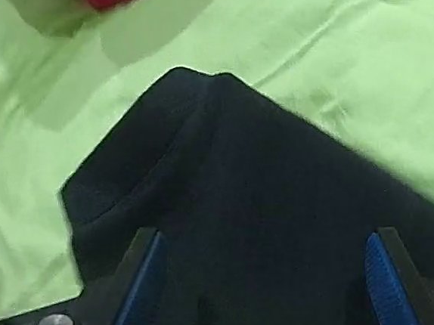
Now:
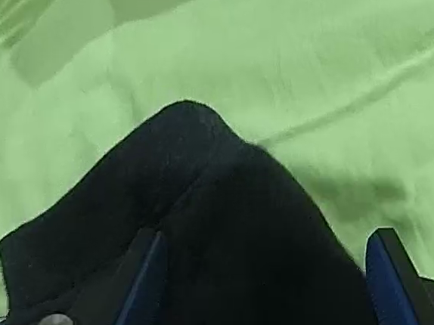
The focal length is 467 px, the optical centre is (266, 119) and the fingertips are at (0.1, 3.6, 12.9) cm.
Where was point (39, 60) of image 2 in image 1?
[59, 112]
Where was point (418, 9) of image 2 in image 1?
out of view
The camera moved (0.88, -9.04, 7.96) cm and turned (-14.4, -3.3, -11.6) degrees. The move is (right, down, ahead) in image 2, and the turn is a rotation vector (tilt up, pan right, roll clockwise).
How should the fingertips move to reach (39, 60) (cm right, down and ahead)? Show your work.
In image 1: (59, 112)
Lens distortion: significant, but it mostly cancels in the depth
Corrected for the turn = (59, 112) rotated by (14.4, 3.3, 11.6) degrees = (99, -47)
Shift in y = -47 − 60 = -107 px
Pixels from centre = -47 − 119 = -166 px
Depth = (focal length × move down − pixels from centre × move ahead) / shift = (467 × (-9.04) − (-166) × 7.96) / (-107) = (-4221.68 − (-1321.36)) / (-107) = -2900.32 / (-107) = 27.1 cm
Right of the camera ≈ -14.4 cm
Down from the camera ≈ -3.7 cm
Offset = (right, down, depth) − fingertips = (-14.4, -3.7, 27.1) − (0.1, 3.6, 12.9) = (-14.5, -7.3, 14.2) cm
Between the fingers? no
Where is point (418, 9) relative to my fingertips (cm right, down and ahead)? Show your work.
In image 1: out of view, so can't triangulate
Depth by eye ≈ 18.2 cm
Right of the camera ≈ 6.3 cm
Down from the camera ≈ -4.5 cm
Offset = (right, down, depth) − fingertips = (6.3, -4.5, 18.2) − (0.1, 3.6, 12.9) = (6.2, -8.1, 5.3) cm
Between the fingers? no
